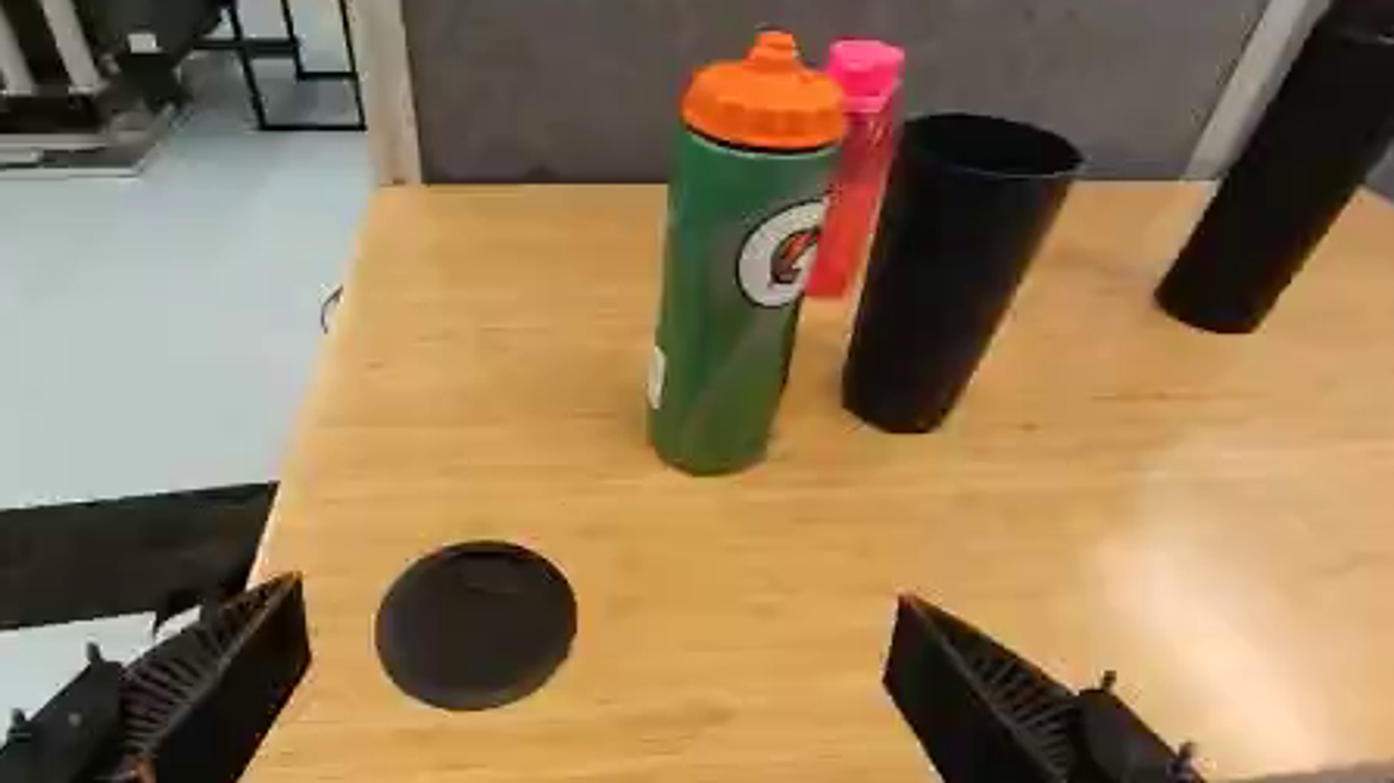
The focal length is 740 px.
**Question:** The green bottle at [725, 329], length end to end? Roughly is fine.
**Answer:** My estimate is 217 millimetres.

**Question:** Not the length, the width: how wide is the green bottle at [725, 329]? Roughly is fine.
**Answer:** roughly 66 millimetres

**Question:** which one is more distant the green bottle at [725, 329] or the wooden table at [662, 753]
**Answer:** It's the green bottle.

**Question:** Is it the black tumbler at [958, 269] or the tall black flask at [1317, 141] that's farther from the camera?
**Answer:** The tall black flask is the farther one.

